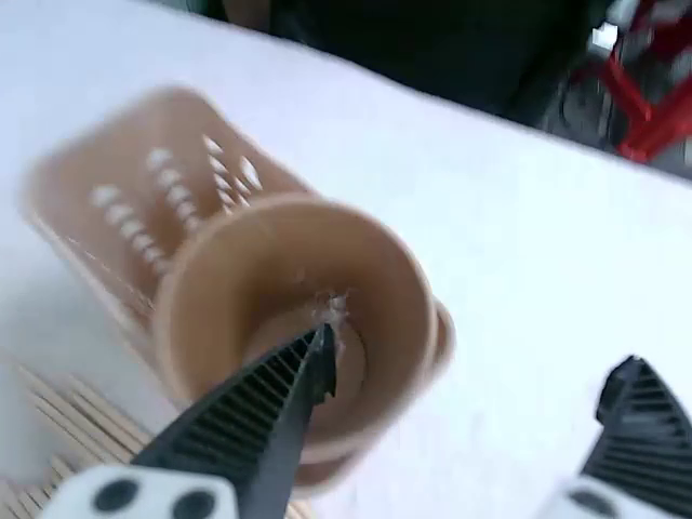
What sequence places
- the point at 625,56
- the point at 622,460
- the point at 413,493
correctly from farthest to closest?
1. the point at 625,56
2. the point at 413,493
3. the point at 622,460

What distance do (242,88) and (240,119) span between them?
0.100 feet

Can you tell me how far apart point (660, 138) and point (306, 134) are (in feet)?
3.876

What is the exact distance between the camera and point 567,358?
0.327m

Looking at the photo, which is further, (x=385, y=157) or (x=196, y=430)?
(x=385, y=157)

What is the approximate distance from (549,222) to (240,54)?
280 mm

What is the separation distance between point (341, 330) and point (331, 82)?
209 millimetres

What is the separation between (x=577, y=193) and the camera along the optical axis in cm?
37.7

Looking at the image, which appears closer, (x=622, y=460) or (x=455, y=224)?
(x=622, y=460)

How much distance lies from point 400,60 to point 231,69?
10.32 inches

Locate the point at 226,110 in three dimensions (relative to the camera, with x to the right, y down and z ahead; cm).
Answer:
(-10.0, -11.5, 37.9)

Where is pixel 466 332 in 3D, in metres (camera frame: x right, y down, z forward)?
(0.074, 0.049, 0.328)

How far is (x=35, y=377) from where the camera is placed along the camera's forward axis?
0.951 feet

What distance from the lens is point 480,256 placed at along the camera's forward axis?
0.349 metres

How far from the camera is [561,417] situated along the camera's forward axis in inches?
12.30

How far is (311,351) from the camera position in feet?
0.393

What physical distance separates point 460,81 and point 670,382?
0.423 meters

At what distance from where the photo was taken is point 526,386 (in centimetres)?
31.8

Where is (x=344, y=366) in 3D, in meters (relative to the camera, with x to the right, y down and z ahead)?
(-0.007, 0.066, 0.303)

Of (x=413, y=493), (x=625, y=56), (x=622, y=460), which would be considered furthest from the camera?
(x=625, y=56)

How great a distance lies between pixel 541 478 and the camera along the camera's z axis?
29.8 cm

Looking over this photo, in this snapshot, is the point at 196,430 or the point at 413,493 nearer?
the point at 196,430

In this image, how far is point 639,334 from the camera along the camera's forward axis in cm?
33.8
